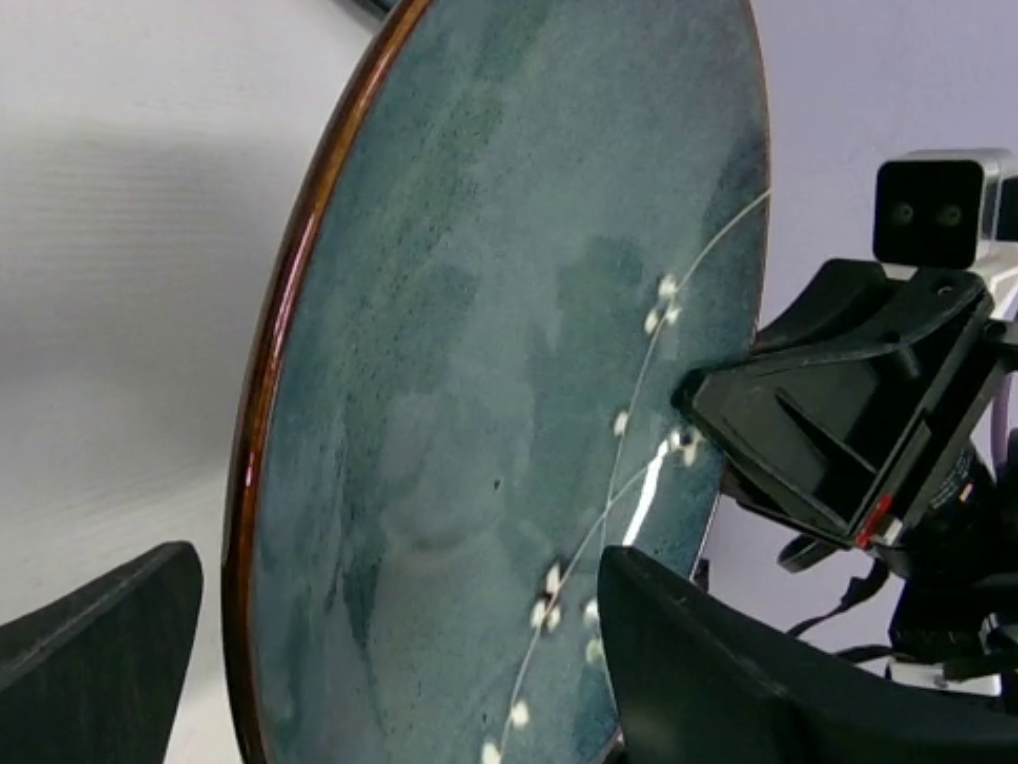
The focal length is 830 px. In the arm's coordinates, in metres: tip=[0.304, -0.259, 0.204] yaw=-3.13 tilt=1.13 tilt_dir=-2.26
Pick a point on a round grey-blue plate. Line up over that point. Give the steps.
Round grey-blue plate: pixel (524, 243)
Spot straight below the gripper: (398, 558)
Offset right in the image ≈ 0.021 m
Offset up in the image ≈ 0.058 m
Image right, in the arm's axes = (cos(yaw), sin(yaw)) = (cos(-3.13), sin(-3.13)) = (-1.000, -0.012)
Image up, in the arm's axes = (-sin(yaw), cos(yaw)) = (0.012, -1.000)
Move = offset right * image right + offset up * image up = 0.021 * (-1.000, -0.012) + 0.058 * (0.012, -1.000) = (-0.020, -0.058) m
New position = tip + move = (0.304, -0.259) + (-0.020, -0.058) = (0.284, -0.317) m
Length of the move = sqrt((-0.020)^2 + (-0.058)^2) = 0.061 m
Lined up to begin with (within 0.02 m)? 0.061 >= 0.02, so no
